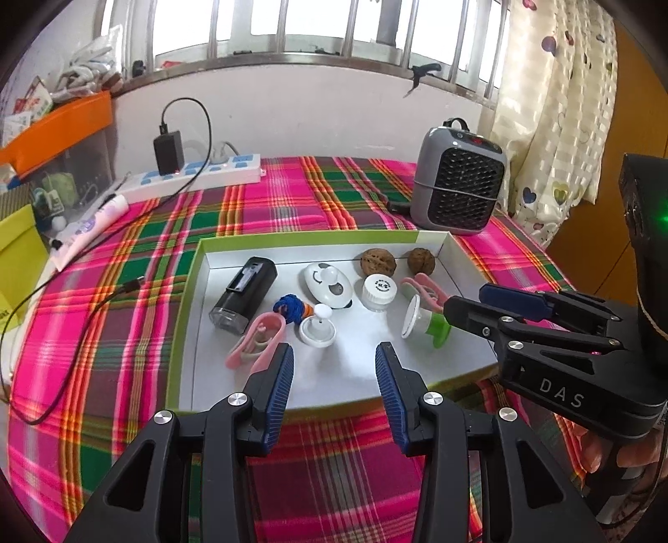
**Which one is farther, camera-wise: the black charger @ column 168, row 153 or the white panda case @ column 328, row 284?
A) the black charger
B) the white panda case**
A

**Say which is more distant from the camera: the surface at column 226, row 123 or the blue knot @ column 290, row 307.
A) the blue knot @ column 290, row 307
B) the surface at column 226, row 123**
B

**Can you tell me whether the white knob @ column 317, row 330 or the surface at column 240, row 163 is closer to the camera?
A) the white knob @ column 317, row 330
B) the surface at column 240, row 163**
A

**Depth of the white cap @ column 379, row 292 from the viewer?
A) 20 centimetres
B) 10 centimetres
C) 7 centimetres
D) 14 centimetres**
A

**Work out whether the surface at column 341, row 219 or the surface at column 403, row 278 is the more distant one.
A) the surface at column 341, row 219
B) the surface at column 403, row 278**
A

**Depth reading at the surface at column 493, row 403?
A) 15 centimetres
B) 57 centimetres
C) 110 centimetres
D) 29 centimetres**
A

